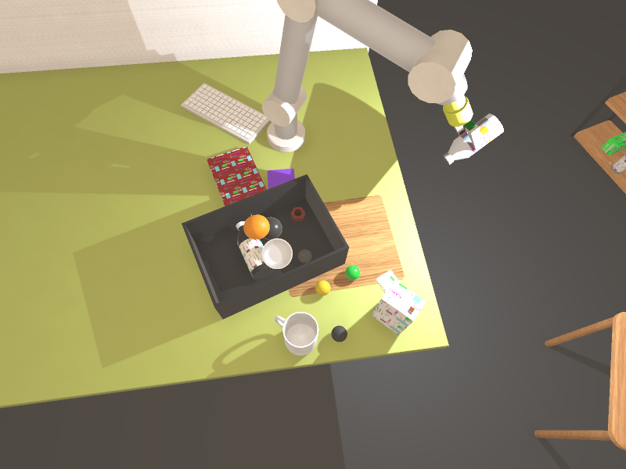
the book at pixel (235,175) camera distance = 1.28 meters
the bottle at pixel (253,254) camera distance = 1.11 meters
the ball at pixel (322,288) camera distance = 1.10 meters
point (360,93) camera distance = 1.48 meters
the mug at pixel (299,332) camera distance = 1.08 meters
